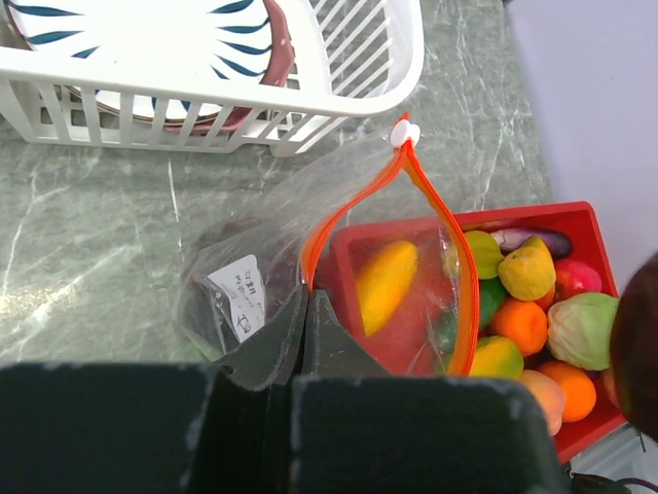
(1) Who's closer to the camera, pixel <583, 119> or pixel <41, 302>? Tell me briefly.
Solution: Looking at pixel <583, 119> and pixel <41, 302>, the camera sits closer to pixel <41, 302>.
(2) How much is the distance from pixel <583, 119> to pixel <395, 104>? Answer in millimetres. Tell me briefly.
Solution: Pixel <395, 104> lies at a distance from pixel <583, 119> of about 509 mm.
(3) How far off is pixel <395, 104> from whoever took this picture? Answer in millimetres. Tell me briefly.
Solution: The depth of pixel <395, 104> is 313 mm.
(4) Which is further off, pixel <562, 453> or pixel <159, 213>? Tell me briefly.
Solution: From the camera's viewpoint, the farther of pixel <562, 453> and pixel <159, 213> is pixel <562, 453>.
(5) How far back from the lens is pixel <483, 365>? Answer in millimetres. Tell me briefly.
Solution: Relative to the camera, pixel <483, 365> sits at a depth of 436 mm.
